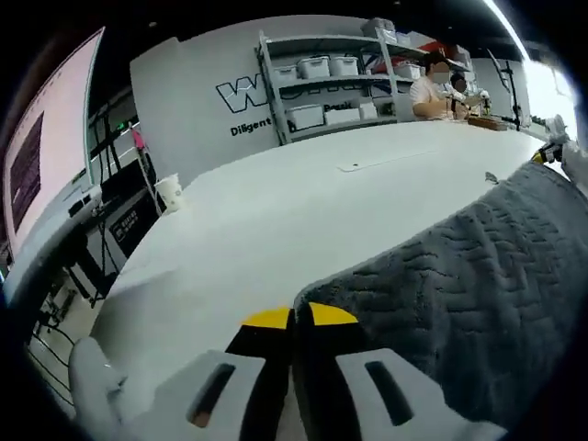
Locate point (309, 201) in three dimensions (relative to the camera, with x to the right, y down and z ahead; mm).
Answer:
(15, -25, 263)

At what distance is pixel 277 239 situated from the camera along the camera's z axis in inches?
7.77

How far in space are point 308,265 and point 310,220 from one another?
0.07m

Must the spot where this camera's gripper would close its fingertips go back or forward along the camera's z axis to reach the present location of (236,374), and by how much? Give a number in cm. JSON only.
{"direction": "back", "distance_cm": 7.4}

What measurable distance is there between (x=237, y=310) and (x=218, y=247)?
84 millimetres

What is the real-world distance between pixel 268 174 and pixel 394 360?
39.0 centimetres

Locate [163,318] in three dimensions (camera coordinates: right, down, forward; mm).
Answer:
(-106, 77, 112)

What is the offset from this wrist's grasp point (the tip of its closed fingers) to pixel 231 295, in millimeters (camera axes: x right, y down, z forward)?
(-49, 7, 12)

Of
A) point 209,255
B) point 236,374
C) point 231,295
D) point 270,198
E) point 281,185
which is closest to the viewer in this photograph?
point 236,374

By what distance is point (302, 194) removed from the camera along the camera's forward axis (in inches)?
11.26

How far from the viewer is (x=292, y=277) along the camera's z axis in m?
0.15

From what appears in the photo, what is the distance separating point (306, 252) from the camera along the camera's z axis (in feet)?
0.58

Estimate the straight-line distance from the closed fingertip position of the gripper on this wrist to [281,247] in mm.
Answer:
66

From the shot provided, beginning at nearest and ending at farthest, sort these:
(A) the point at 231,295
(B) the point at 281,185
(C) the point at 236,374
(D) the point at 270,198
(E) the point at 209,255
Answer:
(C) the point at 236,374 → (A) the point at 231,295 → (E) the point at 209,255 → (D) the point at 270,198 → (B) the point at 281,185

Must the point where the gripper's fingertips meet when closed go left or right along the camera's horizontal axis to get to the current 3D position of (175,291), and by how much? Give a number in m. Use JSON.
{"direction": "left", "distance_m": 0.104}

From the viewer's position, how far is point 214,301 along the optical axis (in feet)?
0.43

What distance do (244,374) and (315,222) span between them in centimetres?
17.8

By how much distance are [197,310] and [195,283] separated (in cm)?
3.0

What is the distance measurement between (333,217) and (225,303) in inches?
5.78

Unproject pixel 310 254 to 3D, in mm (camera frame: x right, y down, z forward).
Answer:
(11, 30, 173)

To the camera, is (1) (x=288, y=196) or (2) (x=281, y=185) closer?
(1) (x=288, y=196)

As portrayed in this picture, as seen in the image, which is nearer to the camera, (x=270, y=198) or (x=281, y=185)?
(x=270, y=198)

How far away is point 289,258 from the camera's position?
0.17 m

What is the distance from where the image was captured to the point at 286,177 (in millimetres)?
362

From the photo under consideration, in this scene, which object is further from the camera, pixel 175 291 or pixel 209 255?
pixel 209 255

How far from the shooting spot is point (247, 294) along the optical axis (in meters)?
0.14

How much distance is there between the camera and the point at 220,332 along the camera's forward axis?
0.11 meters
